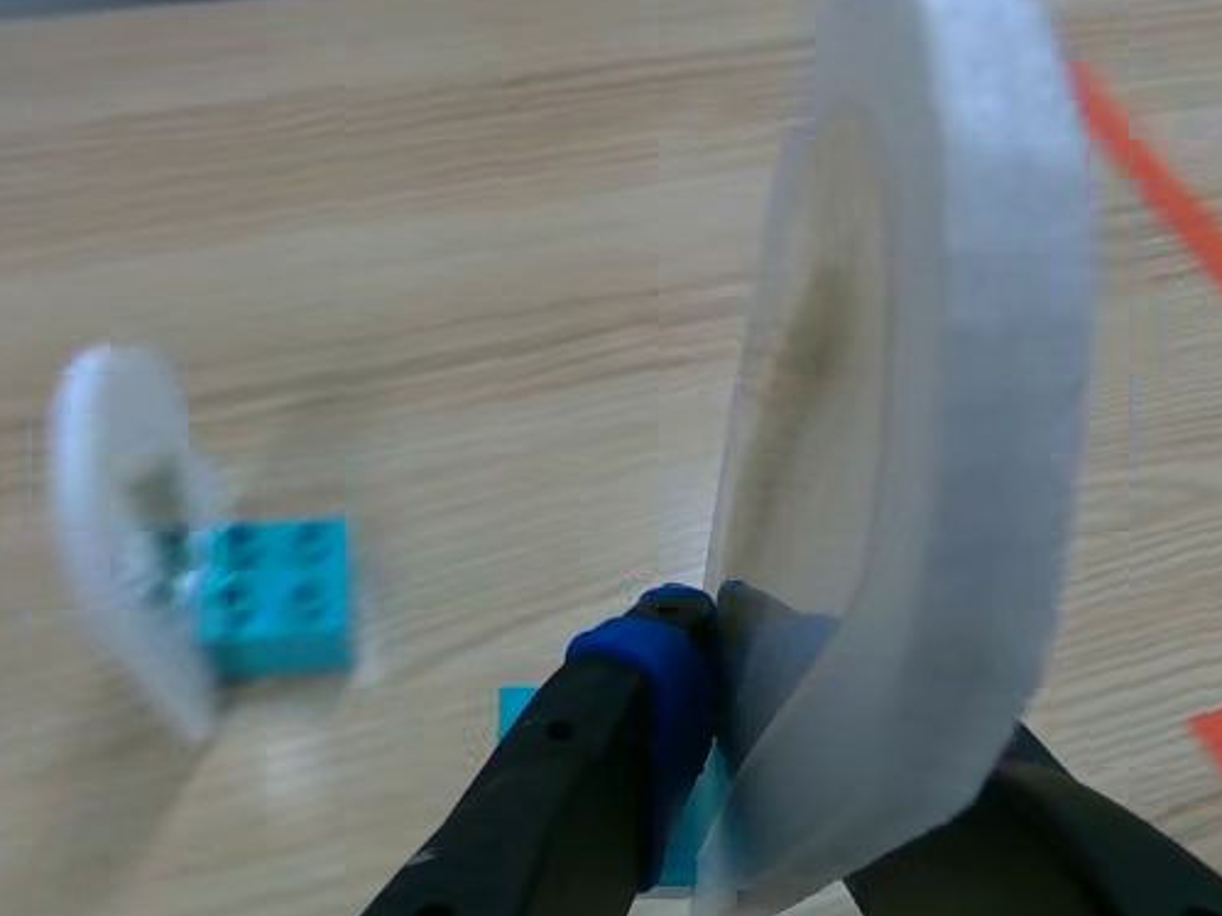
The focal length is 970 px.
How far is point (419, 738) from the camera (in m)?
0.230
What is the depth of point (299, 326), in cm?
29.7
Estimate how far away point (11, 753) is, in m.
0.223
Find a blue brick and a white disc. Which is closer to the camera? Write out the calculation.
Blue brick: at (275, 618), depth ~ 22.8 cm
White disc: at (966, 442), depth ~ 5.2 cm
Comparison: 5.2 < 22.8
Answer: white disc
